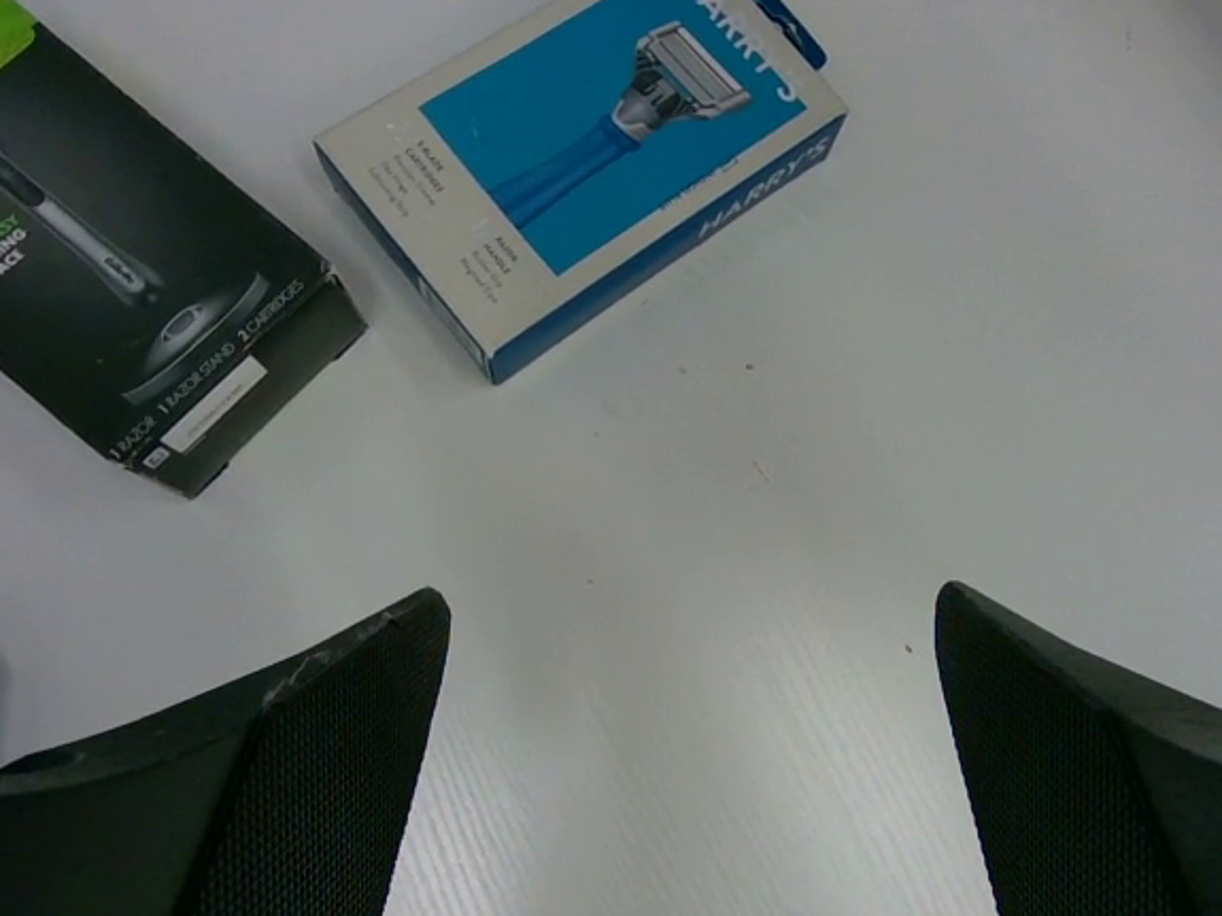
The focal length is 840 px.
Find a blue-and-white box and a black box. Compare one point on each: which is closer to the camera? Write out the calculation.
Blue-and-white box: at (545, 171), depth ~ 32.9 cm
Black box: at (166, 313), depth ~ 27.7 cm
Depths: 27.7 < 32.9
Answer: black box
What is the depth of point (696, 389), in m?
0.357
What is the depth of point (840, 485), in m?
0.358
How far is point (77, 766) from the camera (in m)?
0.072
